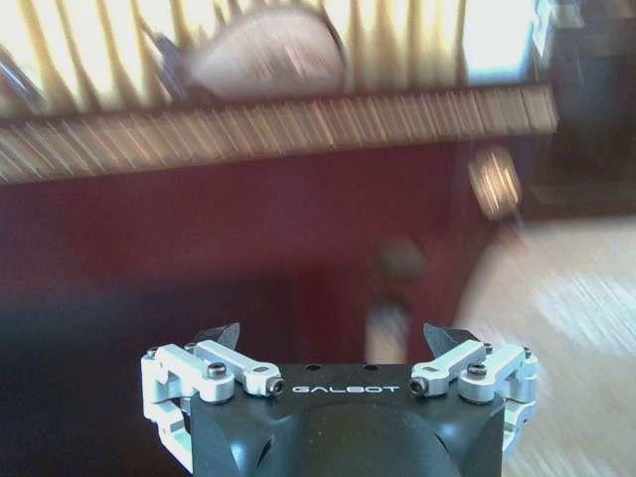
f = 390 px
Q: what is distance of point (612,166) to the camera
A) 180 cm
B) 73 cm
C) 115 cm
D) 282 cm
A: A
